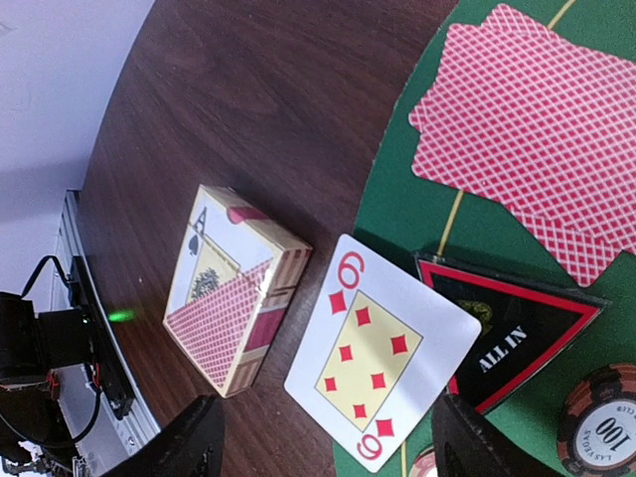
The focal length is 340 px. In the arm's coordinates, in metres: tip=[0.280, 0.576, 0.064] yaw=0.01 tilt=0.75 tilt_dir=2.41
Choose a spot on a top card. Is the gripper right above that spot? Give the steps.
Top card: pixel (385, 343)
Where the gripper would land: (378, 382)
Gap right in the picture: about 0.003 m
Gap up in the picture: about 0.016 m
Picture right, in the arm's axes = (cos(yaw), sin(yaw)) = (cos(0.01), sin(0.01)) = (1.000, 0.010)
Picture up, in the arm's axes = (-sin(yaw), cos(yaw)) = (-0.010, 1.000)
Move = gap right * picture right + gap up * picture up = 0.003 * (1.000, 0.010) + 0.016 * (-0.010, 1.000) = (0.003, 0.016) m
Target = tip + move = (0.280, 0.576) + (0.003, 0.016) = (0.283, 0.592) m
Distance to move = sqrt(0.003^2 + 0.016^2) = 0.016 m
Lined up (within 0.02 m)? 0.016 < 0.02, so yes
